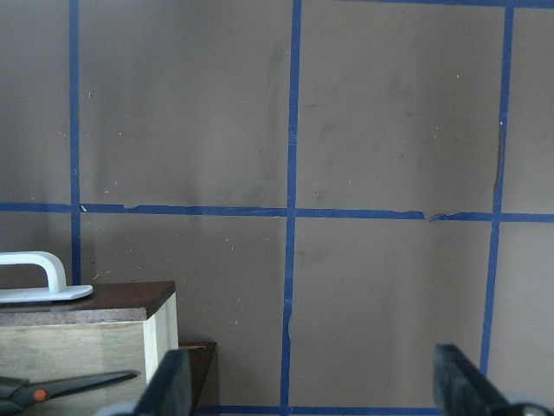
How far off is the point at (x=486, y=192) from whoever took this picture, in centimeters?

Roughly 45.8 cm from the viewpoint.

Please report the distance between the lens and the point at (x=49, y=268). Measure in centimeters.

The camera is 33.5 cm from the point at (x=49, y=268).

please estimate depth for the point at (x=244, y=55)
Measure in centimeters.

Somewhere near 43.7 cm.

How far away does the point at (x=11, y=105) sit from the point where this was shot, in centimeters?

The point at (x=11, y=105) sits about 43.8 cm away.

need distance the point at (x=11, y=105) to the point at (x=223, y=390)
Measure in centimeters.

Best guess: 40.1 cm.

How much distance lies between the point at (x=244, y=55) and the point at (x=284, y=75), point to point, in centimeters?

About 4.8 cm apart.

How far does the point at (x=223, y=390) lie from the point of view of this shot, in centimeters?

The depth is 47.6 cm.

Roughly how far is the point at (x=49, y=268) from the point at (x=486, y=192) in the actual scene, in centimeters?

They're about 45.1 cm apart.

